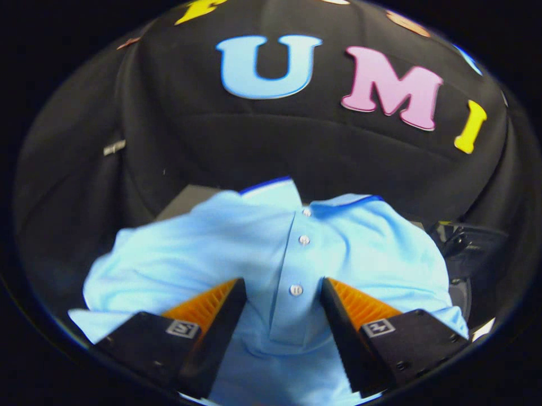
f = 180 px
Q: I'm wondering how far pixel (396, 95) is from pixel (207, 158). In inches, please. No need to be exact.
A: about 30 inches
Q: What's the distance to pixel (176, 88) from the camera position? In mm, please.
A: about 503 millimetres
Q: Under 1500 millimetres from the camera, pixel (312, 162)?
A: yes
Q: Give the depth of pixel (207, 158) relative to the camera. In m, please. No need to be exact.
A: about 0.70 metres
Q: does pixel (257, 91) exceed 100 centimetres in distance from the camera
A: no
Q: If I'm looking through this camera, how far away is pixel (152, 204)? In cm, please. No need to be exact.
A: about 82 centimetres
